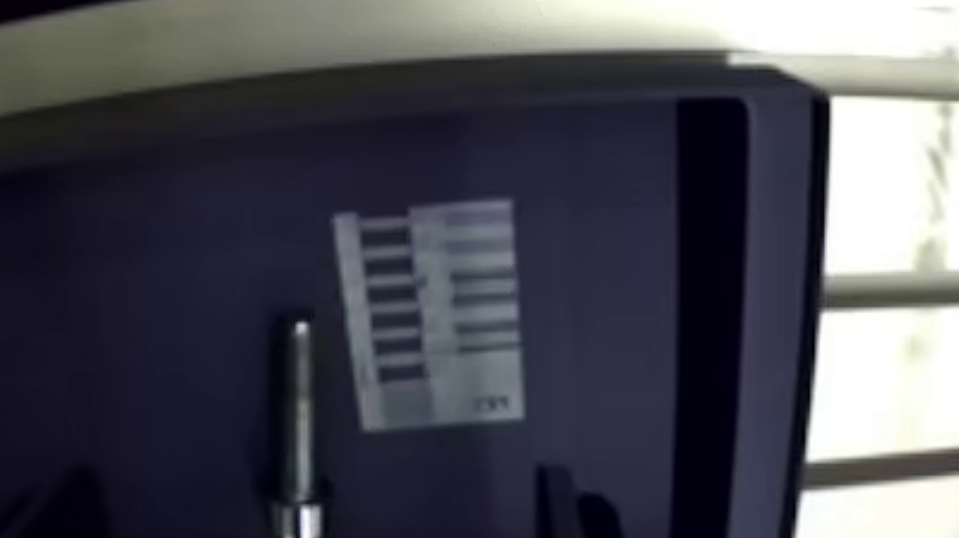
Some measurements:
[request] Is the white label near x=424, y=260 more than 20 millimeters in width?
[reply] Yes
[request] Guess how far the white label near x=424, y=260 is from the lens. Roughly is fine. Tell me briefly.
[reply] Somewhere near 185 millimeters.
